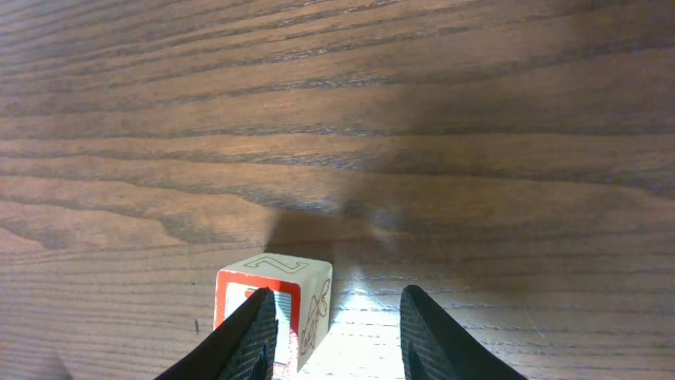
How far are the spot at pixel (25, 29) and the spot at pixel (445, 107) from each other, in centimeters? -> 22.1 cm
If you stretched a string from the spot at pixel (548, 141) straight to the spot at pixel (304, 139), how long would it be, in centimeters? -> 8.4 cm
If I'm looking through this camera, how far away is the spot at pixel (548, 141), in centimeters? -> 10.9 cm
